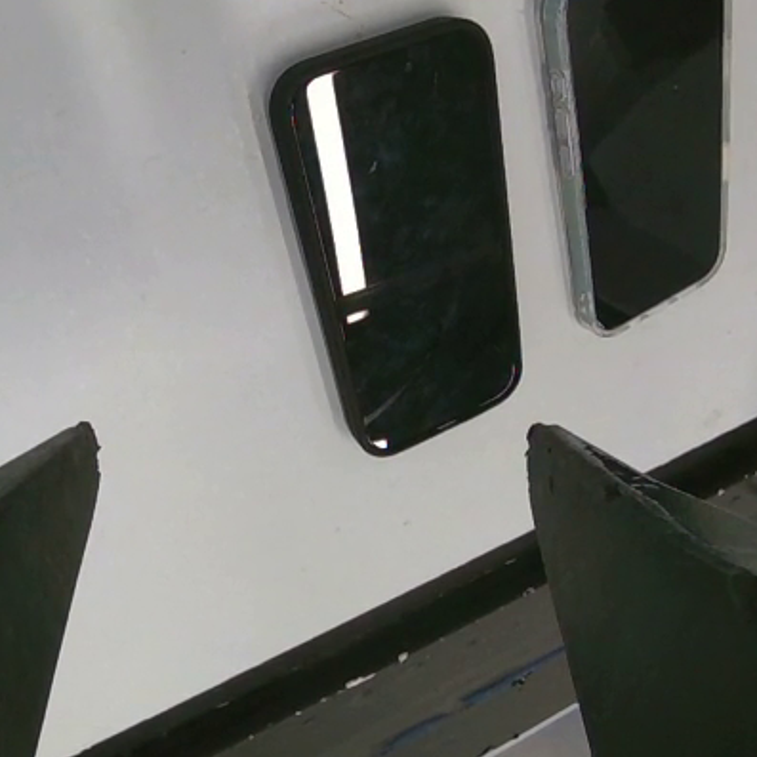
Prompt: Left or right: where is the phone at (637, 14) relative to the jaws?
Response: right

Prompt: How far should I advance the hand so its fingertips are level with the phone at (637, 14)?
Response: 6.8 inches

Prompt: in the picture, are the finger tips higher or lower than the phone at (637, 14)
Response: lower

